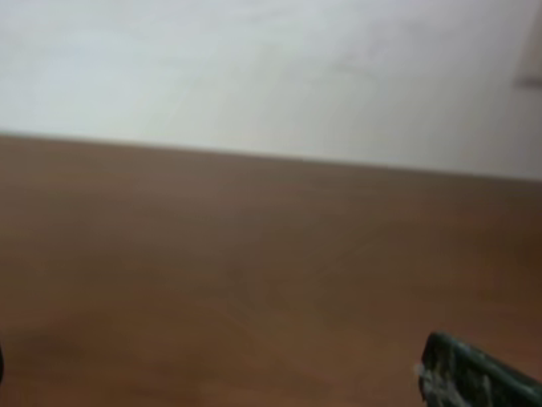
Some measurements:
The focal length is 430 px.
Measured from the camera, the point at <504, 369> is 3.1 inches away.
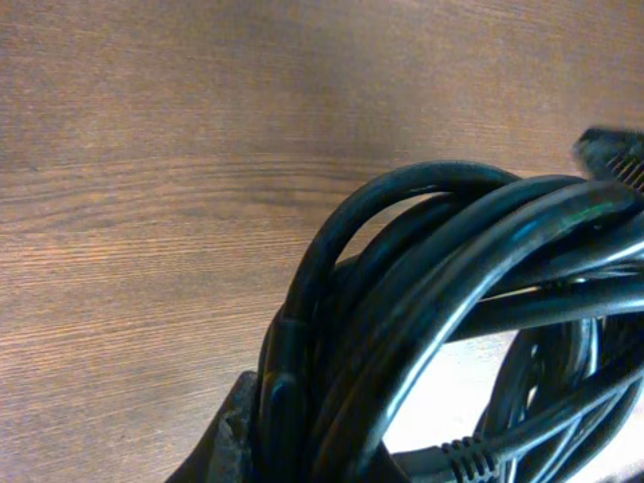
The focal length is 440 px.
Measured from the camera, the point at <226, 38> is 11.6 inches away.
